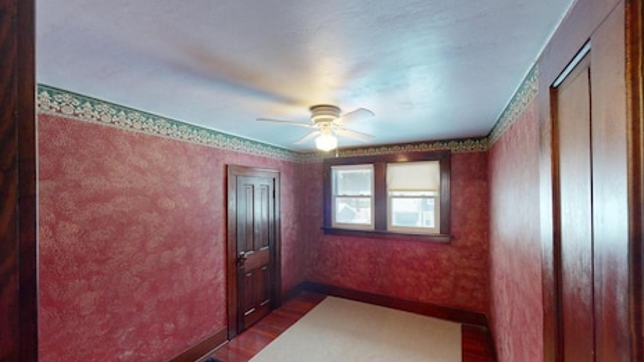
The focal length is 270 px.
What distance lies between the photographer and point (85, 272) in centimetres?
211

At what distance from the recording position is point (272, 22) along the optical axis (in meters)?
1.15

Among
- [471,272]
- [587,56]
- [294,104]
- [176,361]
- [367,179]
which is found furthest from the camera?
[367,179]

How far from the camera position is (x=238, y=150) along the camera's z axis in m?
3.37

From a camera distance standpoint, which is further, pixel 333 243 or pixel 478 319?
pixel 333 243

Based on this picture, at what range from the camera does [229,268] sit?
3.21 m

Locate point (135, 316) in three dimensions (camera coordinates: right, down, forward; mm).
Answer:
(-1477, 1118, 2382)

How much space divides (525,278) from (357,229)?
2.58 meters

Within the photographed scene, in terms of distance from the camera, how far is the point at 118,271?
7.51 feet

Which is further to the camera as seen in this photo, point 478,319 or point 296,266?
point 296,266

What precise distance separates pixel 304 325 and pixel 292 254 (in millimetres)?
1105

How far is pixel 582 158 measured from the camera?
55cm

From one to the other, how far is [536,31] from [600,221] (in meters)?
1.01

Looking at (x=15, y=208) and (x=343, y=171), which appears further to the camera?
(x=343, y=171)

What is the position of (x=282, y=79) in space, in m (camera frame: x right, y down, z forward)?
(-0.20, -0.59, 1.67)

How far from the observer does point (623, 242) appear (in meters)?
0.40

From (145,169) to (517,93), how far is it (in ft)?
9.55

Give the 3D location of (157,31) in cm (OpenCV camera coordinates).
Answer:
(-67, -62, 127)

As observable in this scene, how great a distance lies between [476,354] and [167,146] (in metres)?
3.58

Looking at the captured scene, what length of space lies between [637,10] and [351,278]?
3.90 m

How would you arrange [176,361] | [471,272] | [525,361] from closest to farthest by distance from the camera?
[525,361]
[176,361]
[471,272]

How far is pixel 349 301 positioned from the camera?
3836 mm

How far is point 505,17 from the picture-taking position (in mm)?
1012
